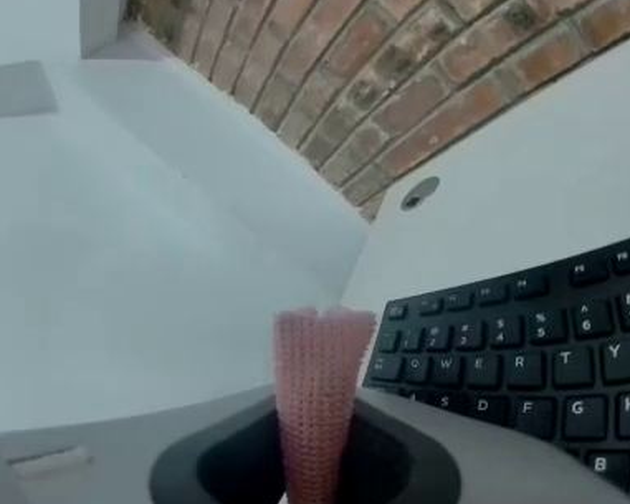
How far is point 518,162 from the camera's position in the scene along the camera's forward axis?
0.658 ft

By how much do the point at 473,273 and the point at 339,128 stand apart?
34.8cm

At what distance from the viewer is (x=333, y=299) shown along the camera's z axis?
0.466 metres

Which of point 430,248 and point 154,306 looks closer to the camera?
point 430,248

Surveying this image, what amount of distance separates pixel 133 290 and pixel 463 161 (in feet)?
1.757

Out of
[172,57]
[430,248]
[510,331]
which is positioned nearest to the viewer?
[510,331]

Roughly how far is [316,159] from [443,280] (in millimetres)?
376

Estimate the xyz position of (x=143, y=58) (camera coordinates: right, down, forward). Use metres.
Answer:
(-0.362, -0.415, 0.395)

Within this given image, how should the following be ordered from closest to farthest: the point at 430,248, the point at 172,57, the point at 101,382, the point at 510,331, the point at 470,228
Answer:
the point at 510,331 → the point at 470,228 → the point at 430,248 → the point at 101,382 → the point at 172,57

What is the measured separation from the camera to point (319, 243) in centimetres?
48.3

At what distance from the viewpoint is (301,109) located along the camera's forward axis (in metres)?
0.421

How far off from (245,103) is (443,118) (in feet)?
1.211

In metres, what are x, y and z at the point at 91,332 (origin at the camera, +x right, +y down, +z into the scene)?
(-0.374, 0.131, 0.323)

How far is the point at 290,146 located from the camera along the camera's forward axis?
49.2 cm

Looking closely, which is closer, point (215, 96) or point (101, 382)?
point (101, 382)

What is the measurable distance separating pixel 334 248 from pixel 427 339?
37.1 cm

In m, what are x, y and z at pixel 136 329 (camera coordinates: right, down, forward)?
(-0.298, 0.127, 0.353)

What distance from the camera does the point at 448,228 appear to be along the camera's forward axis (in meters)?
0.234

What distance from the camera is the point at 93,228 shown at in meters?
0.361

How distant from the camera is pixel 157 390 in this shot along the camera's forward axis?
0.343 metres

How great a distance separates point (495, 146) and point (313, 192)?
33.4 cm

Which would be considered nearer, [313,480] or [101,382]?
[313,480]

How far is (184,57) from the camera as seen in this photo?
421 millimetres
